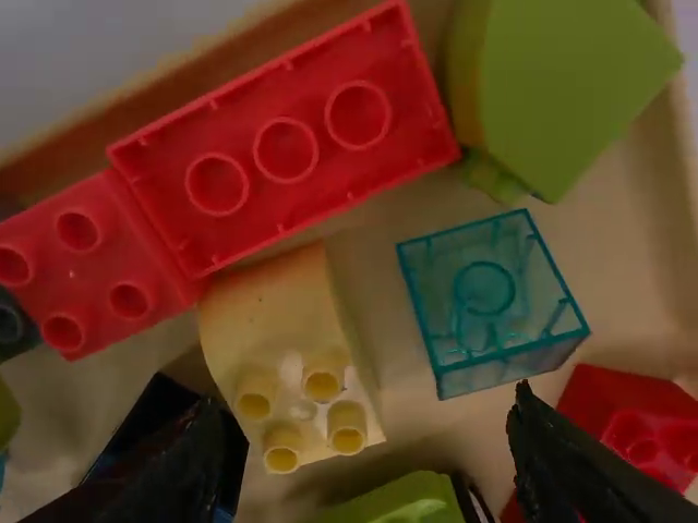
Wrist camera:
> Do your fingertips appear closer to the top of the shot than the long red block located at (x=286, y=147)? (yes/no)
No.
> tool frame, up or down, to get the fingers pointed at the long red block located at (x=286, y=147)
Up.
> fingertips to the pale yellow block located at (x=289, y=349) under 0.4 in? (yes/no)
No.
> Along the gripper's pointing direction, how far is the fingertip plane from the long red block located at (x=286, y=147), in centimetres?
2 cm.
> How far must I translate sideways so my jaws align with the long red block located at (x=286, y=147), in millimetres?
16 mm to the left.
